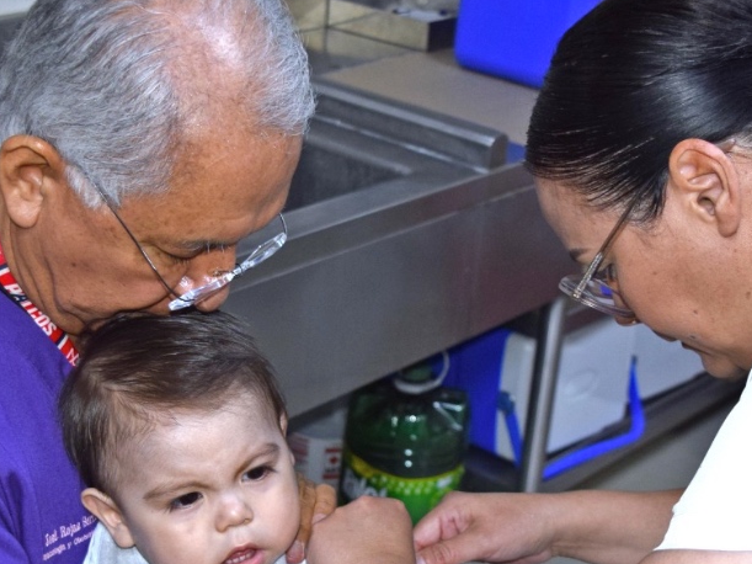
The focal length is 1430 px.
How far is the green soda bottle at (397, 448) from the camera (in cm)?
284.8
